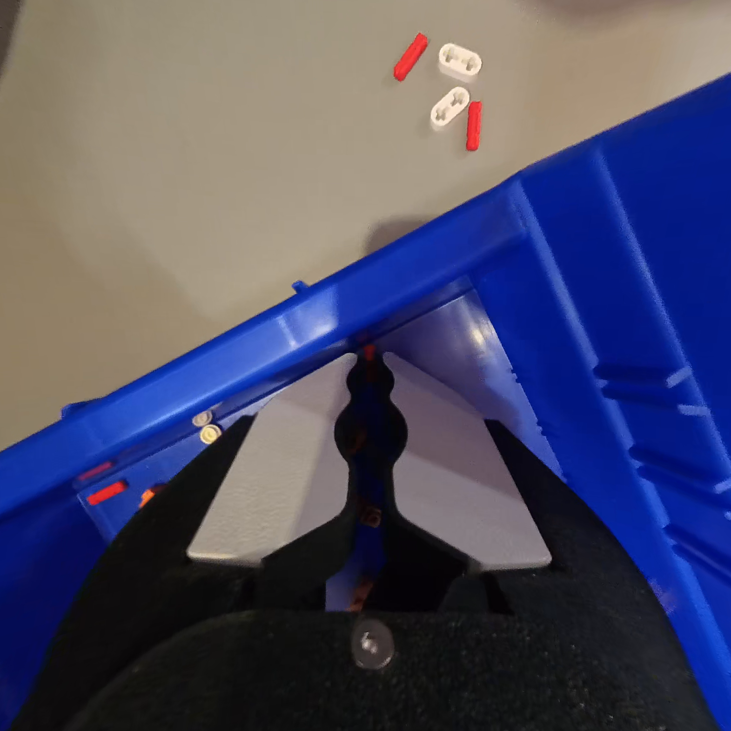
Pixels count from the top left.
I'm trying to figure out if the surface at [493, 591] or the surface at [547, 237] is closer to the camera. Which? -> the surface at [493, 591]
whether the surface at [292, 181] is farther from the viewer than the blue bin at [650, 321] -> yes
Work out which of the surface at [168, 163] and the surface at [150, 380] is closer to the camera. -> the surface at [150, 380]
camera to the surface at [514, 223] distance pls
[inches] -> 3.7 inches
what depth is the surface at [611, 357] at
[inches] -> 3.5 inches
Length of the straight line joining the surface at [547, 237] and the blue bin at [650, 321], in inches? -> 1.2 inches
